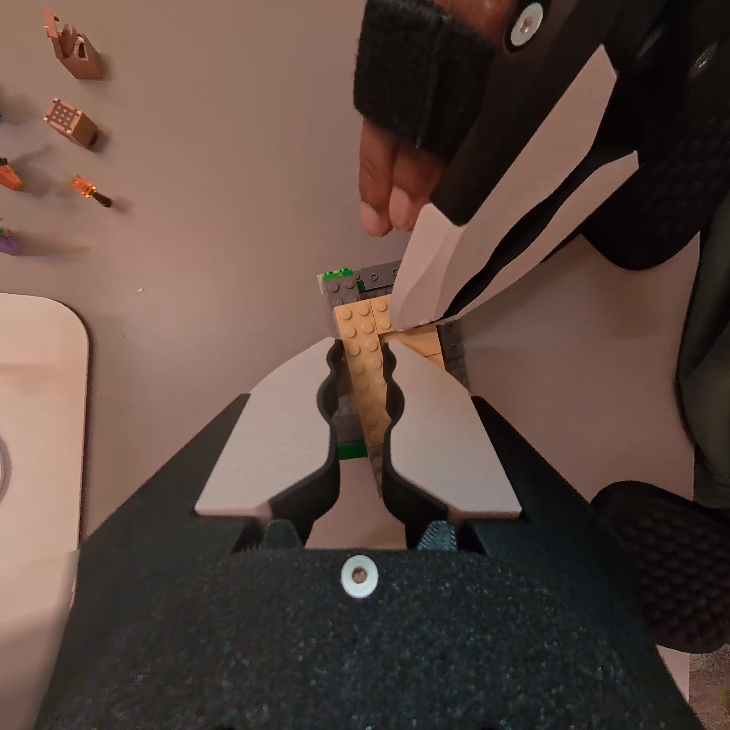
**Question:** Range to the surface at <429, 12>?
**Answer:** 64 millimeters

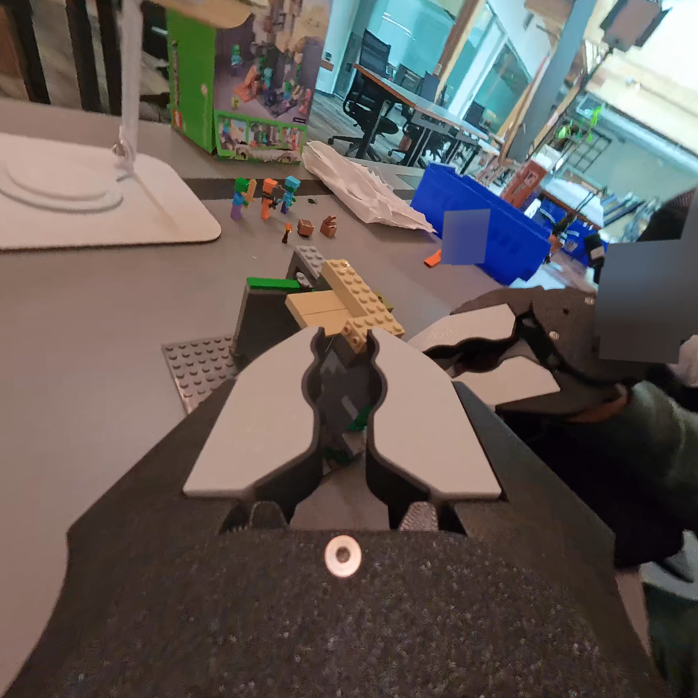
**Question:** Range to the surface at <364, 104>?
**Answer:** 3134 millimeters

